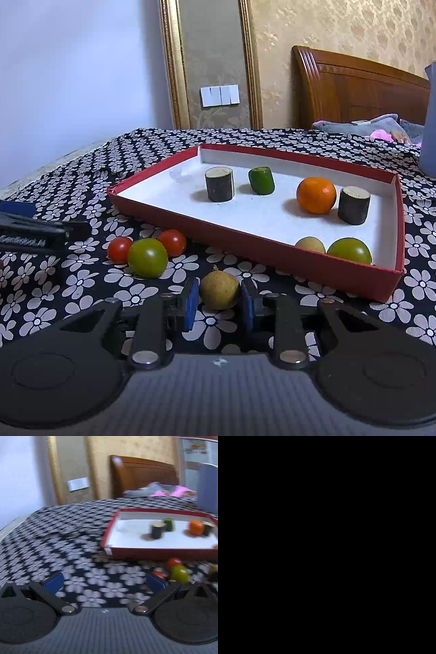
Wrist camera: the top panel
- Distance (the red tray at <254, 241>, pixel <97, 97>): 106.8 centimeters
- est. distance pixel <123, 176> to pixel <46, 283>: 26.1 centimeters
- measured depth of the red tray at <254, 241>: 18.7 centimeters
- farther from lens, pixel <302, 145> or pixel <277, 71>: pixel <277, 71>
- pixel <97, 97> depth (from camera): 91.5 centimeters
- deeper object, pixel <123, 176> vs pixel <365, 144>: pixel <365, 144>
